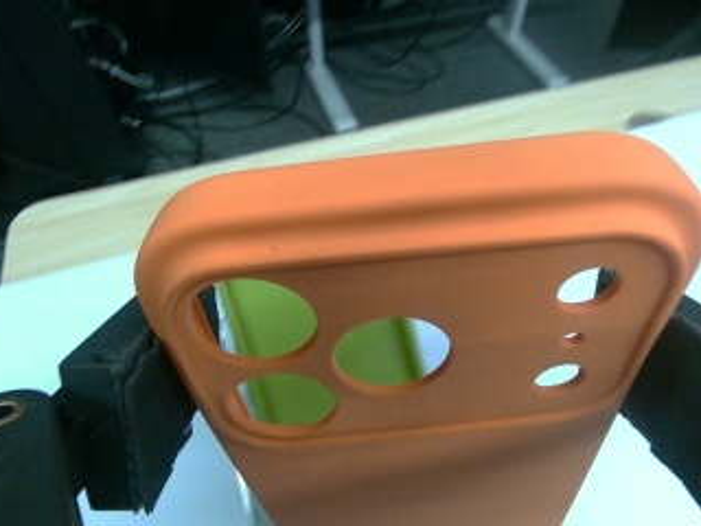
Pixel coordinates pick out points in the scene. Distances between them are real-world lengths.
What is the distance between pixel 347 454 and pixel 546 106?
0.446 m

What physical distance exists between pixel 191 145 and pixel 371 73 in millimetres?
652

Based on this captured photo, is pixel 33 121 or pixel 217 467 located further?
pixel 33 121

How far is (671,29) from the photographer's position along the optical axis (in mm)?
1312

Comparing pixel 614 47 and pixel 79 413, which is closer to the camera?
pixel 79 413

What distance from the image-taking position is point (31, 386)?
0.919 feet

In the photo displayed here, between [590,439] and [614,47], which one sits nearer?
[590,439]

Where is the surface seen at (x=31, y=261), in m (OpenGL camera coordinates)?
(-0.236, 0.001, -0.355)

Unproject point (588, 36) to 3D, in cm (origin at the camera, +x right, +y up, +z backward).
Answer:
(88.7, 84.5, -174.1)

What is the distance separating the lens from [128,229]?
0.372m

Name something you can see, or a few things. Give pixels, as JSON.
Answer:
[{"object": "orange phone case", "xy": [423, 362]}]

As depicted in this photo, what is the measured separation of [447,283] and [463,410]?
0.100 ft

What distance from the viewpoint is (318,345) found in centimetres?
6.8

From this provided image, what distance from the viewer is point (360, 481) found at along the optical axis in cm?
9.2

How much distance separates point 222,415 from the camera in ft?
0.260

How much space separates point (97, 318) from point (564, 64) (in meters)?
1.772

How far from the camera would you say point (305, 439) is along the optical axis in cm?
8.4

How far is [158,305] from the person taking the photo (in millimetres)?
63
